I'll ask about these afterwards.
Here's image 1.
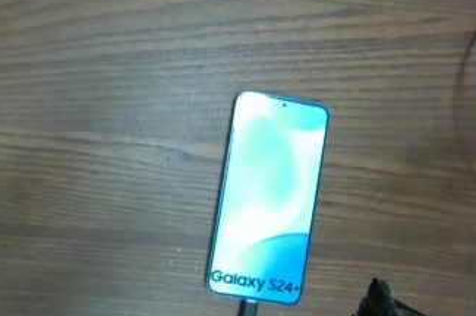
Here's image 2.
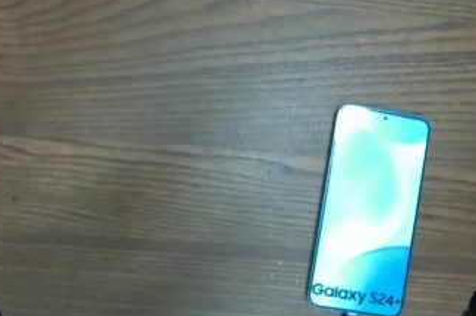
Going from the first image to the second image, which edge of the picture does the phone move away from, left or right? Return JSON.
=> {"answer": "left"}
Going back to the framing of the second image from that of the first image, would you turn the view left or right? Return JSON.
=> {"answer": "left"}
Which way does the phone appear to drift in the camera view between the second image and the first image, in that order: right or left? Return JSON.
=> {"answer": "left"}
